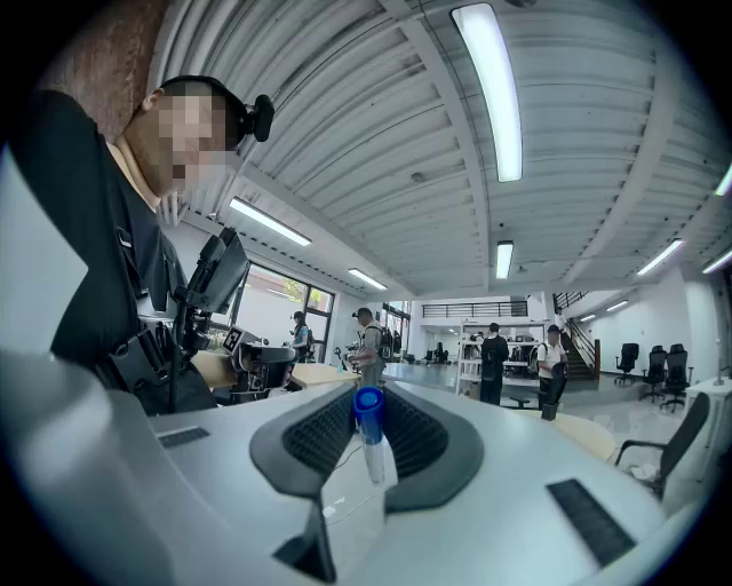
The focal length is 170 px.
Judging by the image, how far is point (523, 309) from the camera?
6.676 m

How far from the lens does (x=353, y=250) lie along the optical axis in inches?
110.13

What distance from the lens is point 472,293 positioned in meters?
4.051

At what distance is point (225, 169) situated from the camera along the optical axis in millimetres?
1276

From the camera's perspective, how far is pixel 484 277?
10.142 ft

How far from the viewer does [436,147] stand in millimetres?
1175

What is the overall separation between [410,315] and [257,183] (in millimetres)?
5796

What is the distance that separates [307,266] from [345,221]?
7.216 ft

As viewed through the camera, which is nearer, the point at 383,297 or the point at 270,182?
the point at 270,182

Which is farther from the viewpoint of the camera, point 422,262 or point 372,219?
point 422,262

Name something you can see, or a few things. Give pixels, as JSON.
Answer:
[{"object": "marker", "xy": [368, 426]}]

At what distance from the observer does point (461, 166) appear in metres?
1.292

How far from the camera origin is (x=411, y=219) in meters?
2.156

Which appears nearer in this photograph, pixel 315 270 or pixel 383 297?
pixel 315 270

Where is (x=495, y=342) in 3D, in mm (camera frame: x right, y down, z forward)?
(2248, 839, 2612)

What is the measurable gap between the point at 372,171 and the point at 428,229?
1158 mm

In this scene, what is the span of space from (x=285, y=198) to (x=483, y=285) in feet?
14.462

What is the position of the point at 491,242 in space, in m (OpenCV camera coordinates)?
(1.861, -0.813, 2.255)
